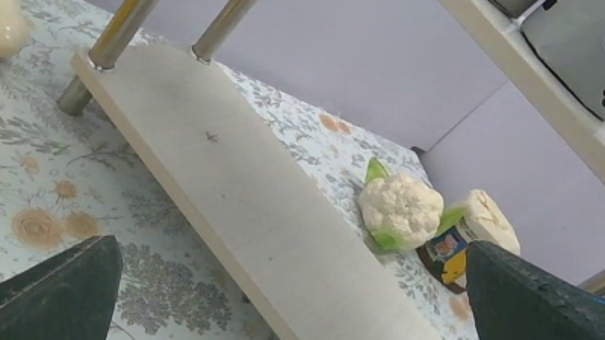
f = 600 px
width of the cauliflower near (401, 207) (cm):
12
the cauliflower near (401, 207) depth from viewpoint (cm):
81
